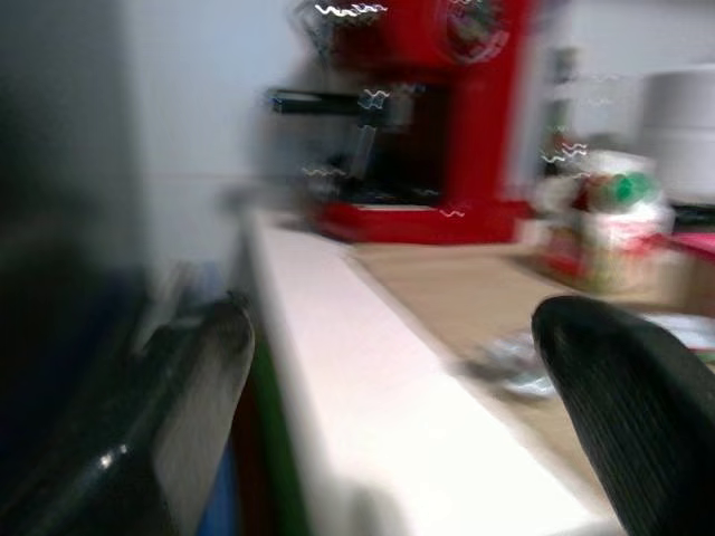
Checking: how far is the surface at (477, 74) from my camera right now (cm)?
45.9 cm, roughly.

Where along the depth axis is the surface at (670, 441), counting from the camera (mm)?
62 mm, roughly.

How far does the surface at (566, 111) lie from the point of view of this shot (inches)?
I'd say 25.8 in.

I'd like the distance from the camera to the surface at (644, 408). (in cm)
6.7 cm, roughly.

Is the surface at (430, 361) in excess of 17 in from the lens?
no

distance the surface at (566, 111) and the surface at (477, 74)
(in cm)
Straight line: 26.8 cm.

